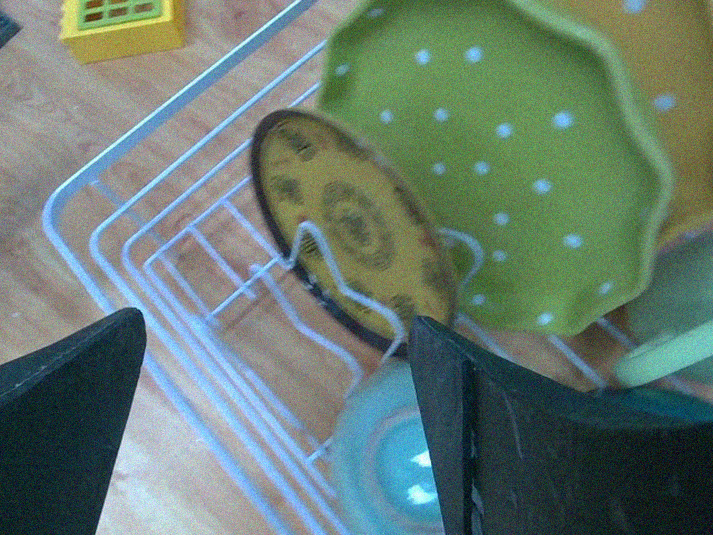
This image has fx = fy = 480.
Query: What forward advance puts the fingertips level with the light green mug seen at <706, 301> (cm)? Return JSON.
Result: {"estimate_cm": 4.8}
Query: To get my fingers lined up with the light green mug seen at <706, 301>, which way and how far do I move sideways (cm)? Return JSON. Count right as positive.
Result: {"right_cm": 19.9}
